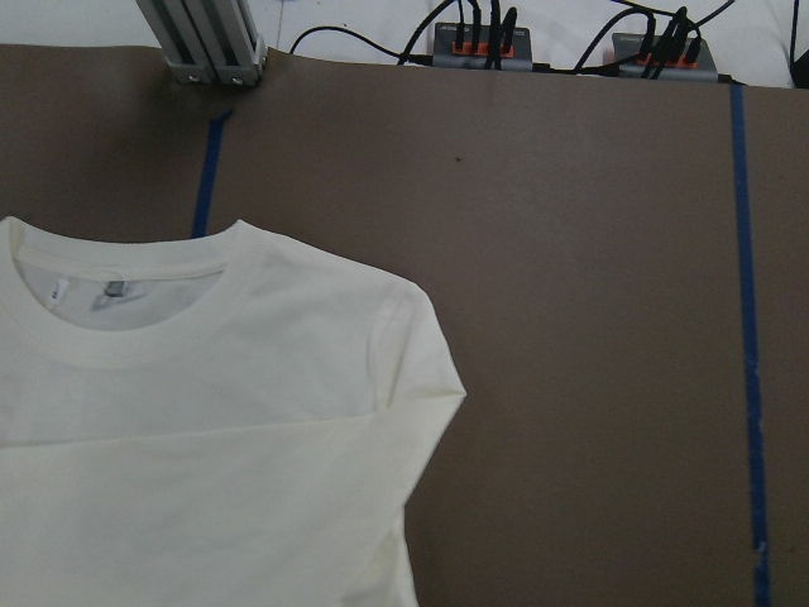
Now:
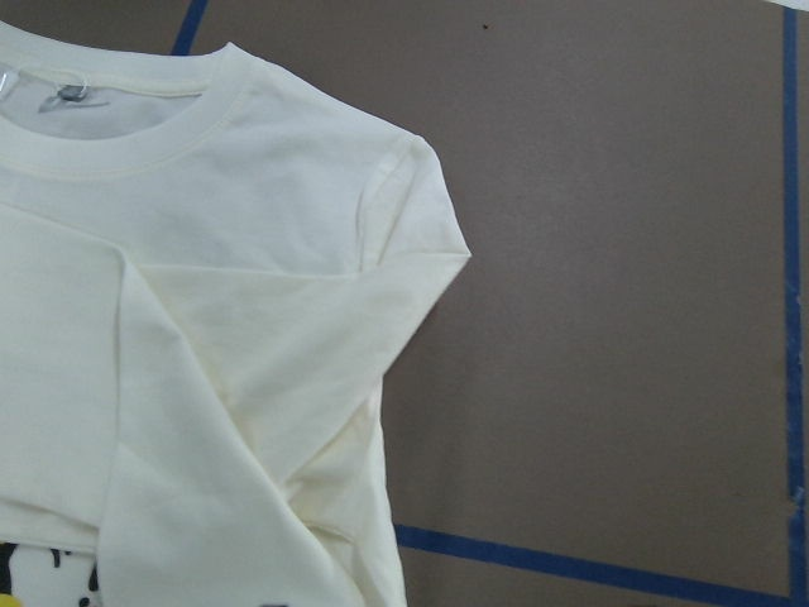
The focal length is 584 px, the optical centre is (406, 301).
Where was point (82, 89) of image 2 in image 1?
[123, 284]
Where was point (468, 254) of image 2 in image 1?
[463, 394]
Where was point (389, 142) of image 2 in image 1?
[385, 287]
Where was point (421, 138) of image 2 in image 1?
[413, 283]
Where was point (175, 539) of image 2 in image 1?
out of view
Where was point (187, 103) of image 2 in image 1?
[211, 280]
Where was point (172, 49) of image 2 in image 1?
[190, 232]
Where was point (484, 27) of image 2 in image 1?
[457, 159]
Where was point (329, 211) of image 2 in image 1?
[342, 359]
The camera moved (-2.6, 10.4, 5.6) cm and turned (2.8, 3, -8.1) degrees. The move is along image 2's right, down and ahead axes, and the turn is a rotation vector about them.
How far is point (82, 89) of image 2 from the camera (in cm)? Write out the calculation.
Same point in image 1: (123, 284)
Lens distortion: small
Without the rotation = (123, 284) rotated by (-2.8, -3, 8.1) degrees = (88, 269)
Disparity in y = 269 - 89 = 180 px
Pixels from centre = 269 - 301 = -32 px
Depth = (focal length * move down - pixels from centre * move ahead) / disparity = (584 * 10.4 - (-32) * 5.6) / 180 = (6073.6 - (-179.2)) / 180 = 6252.8 / 180 = 34.7 cm
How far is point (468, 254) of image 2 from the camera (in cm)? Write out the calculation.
Same point in image 1: (463, 394)
Lens distortion: small
Without the rotation = (463, 394) rotated by (-2.8, -3, 8.1) degrees = (417, 428)
Disparity in y = 428 - 254 = 174 px
Pixels from centre = 428 - 301 = 127 px
Depth = (focal length * move down - pixels from centre * move ahead) / disparity = (584 * 10.4 - 127 * 5.6) / 174 = (6073.6 - 711.2) / 174 = 5362.4 / 174 = 30.8 cm
